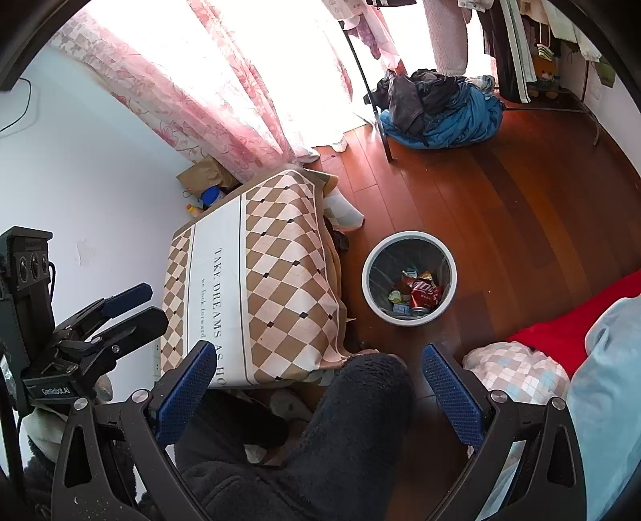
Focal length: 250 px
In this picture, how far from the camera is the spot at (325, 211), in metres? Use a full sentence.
The spot at (325, 211) sits 0.90 metres from the camera.

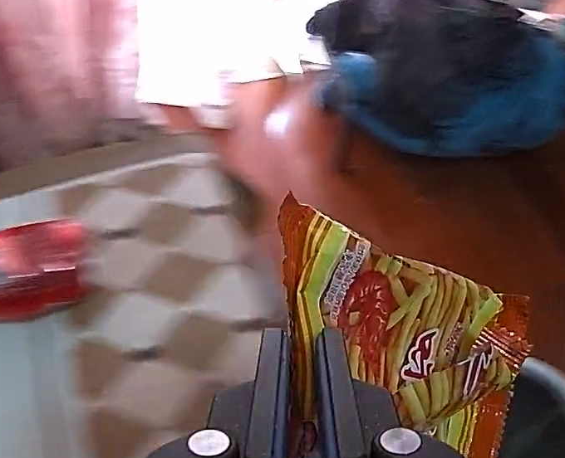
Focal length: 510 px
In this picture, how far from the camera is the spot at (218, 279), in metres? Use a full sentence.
The spot at (218, 279) sits 0.42 metres from the camera.

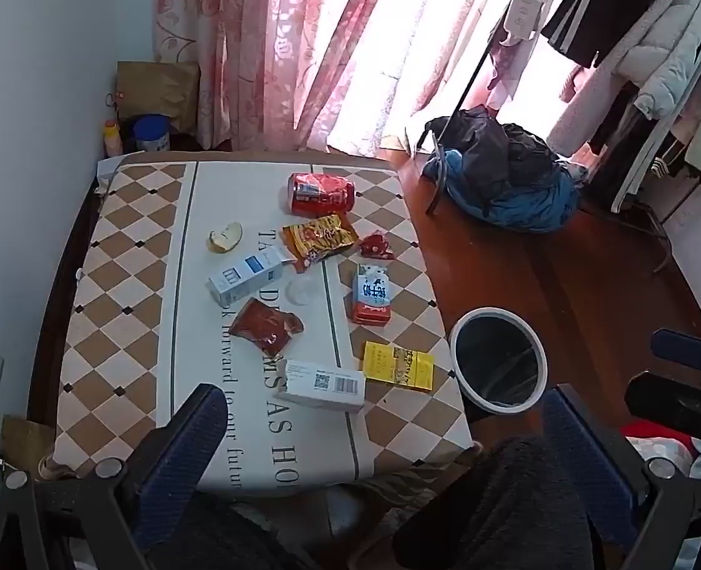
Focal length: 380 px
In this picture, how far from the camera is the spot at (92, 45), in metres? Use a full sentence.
The spot at (92, 45) sits 0.77 metres from the camera.

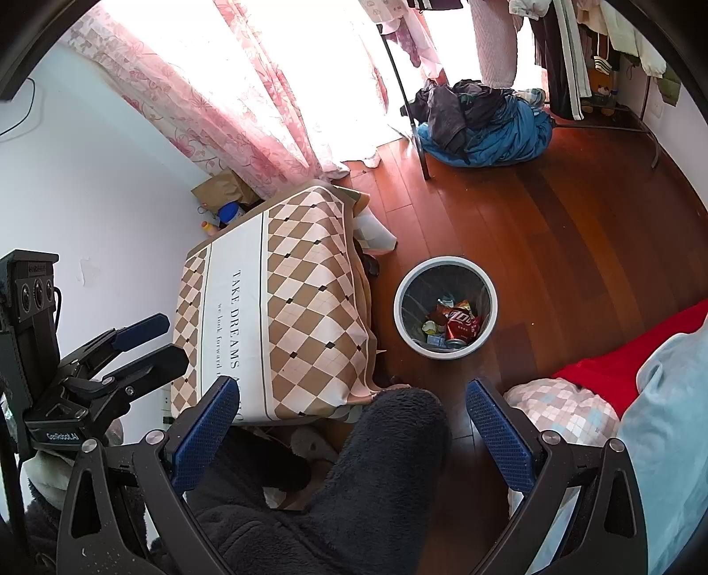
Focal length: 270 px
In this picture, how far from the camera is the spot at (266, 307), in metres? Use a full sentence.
The spot at (266, 307) sits 0.60 metres from the camera.

